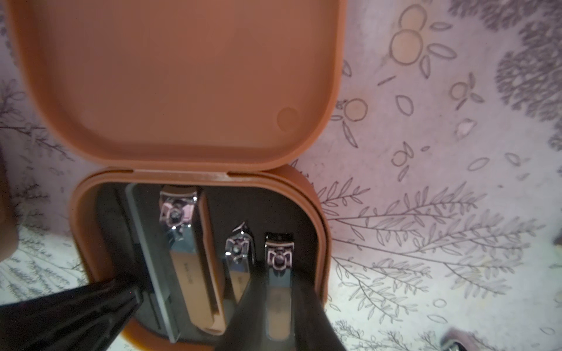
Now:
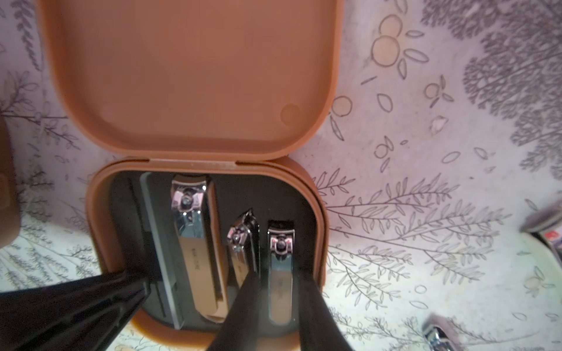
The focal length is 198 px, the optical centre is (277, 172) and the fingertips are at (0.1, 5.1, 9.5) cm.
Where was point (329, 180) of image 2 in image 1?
[341, 190]
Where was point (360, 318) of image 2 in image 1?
[373, 331]
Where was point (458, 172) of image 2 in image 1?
[486, 180]
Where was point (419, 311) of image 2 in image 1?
[437, 325]
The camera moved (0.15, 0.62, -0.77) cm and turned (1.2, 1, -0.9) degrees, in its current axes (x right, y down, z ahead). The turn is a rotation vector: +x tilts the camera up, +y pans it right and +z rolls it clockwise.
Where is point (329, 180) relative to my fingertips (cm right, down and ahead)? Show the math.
In image 1: (341, 190)
Lens distortion: small
Corrected for the turn = (341, 190) rotated by (-1.2, -1, 0.9) degrees = (337, 195)
Parallax in y = 195 − 180 = 15 px
Pixels from centre = 195 − 172 = 23 px
Depth = (focal length × move down − pixels from centre × move ahead) / parallax = (198 × 0.62 − 23 × (-0.77)) / 15 = (122.76 − (-17.71)) / 15 = 140.47 / 15 = 9.4 cm
Right of the camera = (x − centre x) × depth / focal length = (329 − 277) × 9.4 / 198 = 2.5 cm
Down from the camera = (y − centre y) × depth / focal length = (180 − 172) × 9.4 / 198 = 0.4 cm
Offset = (right, down, depth) − fingertips = (2.5, 0.4, 9.4) − (0.1, 5.1, 9.5) = (2.4, -4.7, -0.1) cm
Would closing now pinch that exact spot? no
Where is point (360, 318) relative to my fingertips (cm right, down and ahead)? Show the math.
In image 1: (373, 331)
Lens distortion: small
Corrected for the turn = (373, 331) rotated by (-1.2, -1, 0.9) degrees = (368, 338)
Parallax in y = 338 − 318 = 20 px
Pixels from centre = 338 − 172 = 166 px
Depth = (focal length × move down − pixels from centre × move ahead) / parallax = (198 × 0.62 − 166 × (-0.77)) / 20 = (122.76 − (-127.82)) / 20 = 250.58 / 20 = 12.5 cm
Right of the camera ≈ 5.3 cm
Down from the camera ≈ 8.6 cm
Offset = (right, down, depth) − fingertips = (5.3, 8.6, 12.5) − (0.1, 5.1, 9.5) = (5.2, 3.5, 3.0) cm
Would closing now pinch that exact spot? no
